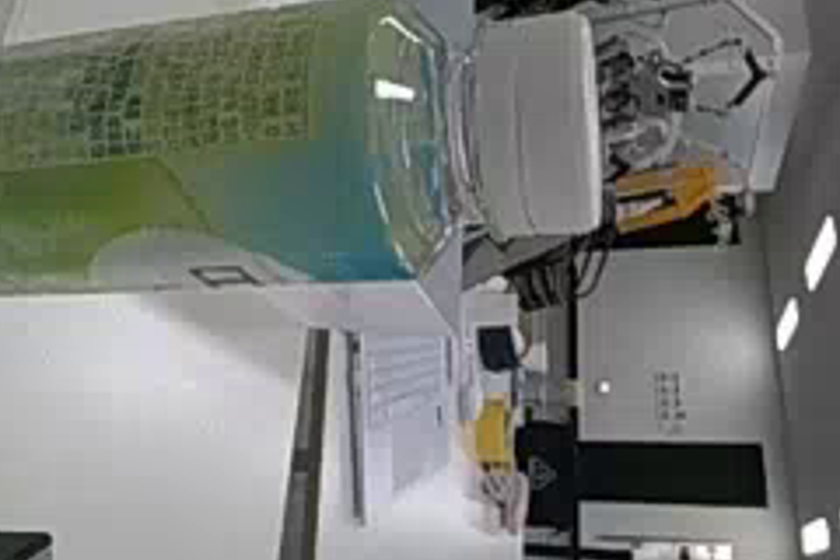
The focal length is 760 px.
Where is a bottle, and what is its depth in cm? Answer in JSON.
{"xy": [229, 152], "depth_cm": 12.8}
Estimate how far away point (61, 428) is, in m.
0.250
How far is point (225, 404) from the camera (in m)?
0.354
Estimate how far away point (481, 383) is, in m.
1.403
